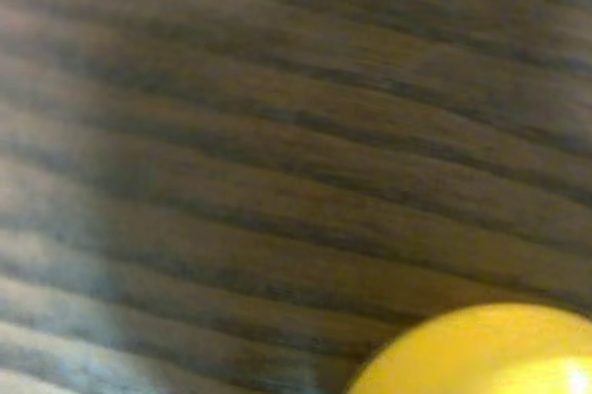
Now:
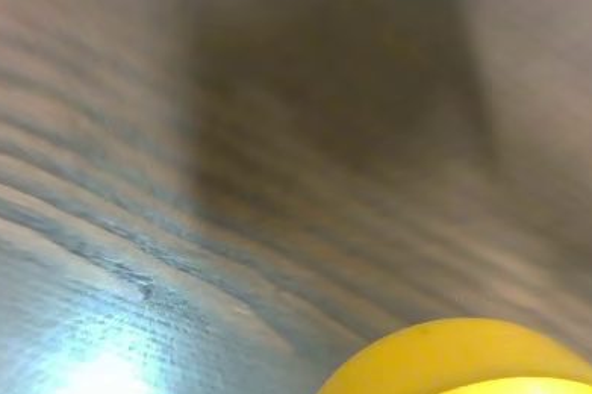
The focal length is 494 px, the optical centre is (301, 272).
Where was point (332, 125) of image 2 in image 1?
[507, 64]
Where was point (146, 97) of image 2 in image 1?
[136, 105]
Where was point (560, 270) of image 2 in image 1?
out of view
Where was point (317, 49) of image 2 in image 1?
out of view
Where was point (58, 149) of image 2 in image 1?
[17, 234]
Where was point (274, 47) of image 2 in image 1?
out of view
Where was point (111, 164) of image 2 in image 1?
[108, 240]
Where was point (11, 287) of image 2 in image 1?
out of view
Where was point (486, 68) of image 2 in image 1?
out of view
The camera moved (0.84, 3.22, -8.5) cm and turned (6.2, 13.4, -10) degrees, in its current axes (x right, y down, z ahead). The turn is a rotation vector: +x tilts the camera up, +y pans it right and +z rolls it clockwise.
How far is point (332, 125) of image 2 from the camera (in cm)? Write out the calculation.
Match in image 1: (507, 64)
Lens distortion: small
Corrected for the turn = (507, 64) rotated by (-6.2, -13.4, 10) degrees = (402, 161)
Shift in x = 402 - 332 = 70 px
Pixels from centre = 402 - 301 = 101 px
Depth = (focal length × move right - pixels from centre × move ahead) / shift = (494 × 0.84 - 101 × (-8.5)) / 70 = (414.96 - (-858.5)) / 70 = 1273.46 / 70 = 18.2 cm
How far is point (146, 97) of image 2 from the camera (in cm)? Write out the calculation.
Match in image 1: (136, 105)
Lens distortion: small
Corrected for the turn = (136, 105) rotated by (-6.2, -13.4, 10) degrees = (34, 110)
Shift in x = 34 - 146 = -112 px
Pixels from centre = 34 - 301 = -267 px
Depth = (focal length × move right - pixels from centre × move ahead) / shift = (494 × 0.84 - (-267) × (-8.5)) / (-112) = (414.96 - 2269.5) / (-112) = -1854.54 / (-112) = 16.6 cm
